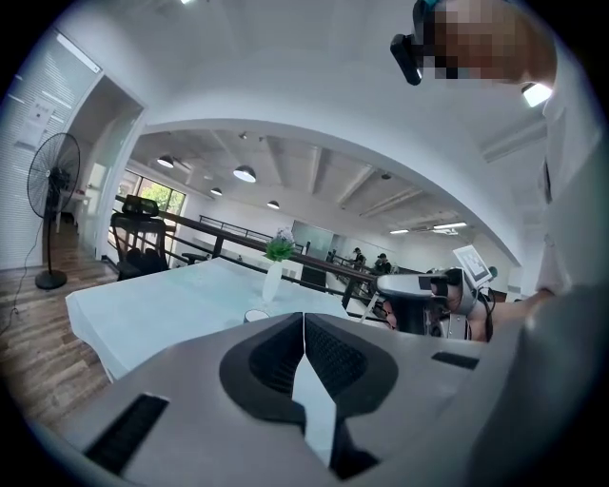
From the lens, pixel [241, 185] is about 5.69 m away.
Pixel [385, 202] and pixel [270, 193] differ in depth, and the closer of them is pixel [385, 202].
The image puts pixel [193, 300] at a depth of 0.46 m.
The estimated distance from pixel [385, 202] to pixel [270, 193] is 4.48 m.
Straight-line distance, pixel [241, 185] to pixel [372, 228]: 5.94 m.
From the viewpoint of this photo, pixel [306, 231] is 5.99 m away.
